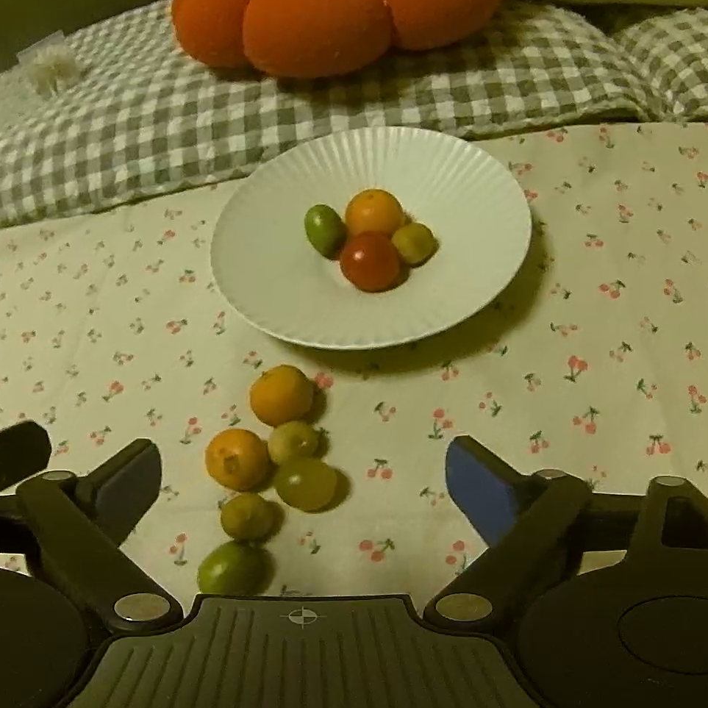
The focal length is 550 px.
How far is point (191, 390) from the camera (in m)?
0.356
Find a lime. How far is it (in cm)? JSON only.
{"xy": [231, 567], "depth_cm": 24.8}
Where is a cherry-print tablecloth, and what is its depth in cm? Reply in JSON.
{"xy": [671, 321], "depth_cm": 28.5}
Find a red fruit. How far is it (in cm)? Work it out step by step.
Pixel: (369, 261)
Edge pixels: (357, 236), (384, 291)
Span in pixels = sqrt((384 - 357)^2 + (291 - 236)^2) = 61 px
Actual span: about 3.9 cm
Distance = focal length * actual span / span in pixels = 550 * 3.9 / 61 = 35.2 cm
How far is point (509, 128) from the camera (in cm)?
41.4
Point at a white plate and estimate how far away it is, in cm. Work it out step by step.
Pixel: (273, 263)
Edge pixels: (212, 269), (530, 208)
Span in pixels = sqrt((530 - 212)^2 + (269 - 208)^2) = 324 px
Actual span: about 21.2 cm
Distance = focal length * actual span / span in pixels = 550 * 21.2 / 324 = 36.0 cm
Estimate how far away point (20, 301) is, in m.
0.474
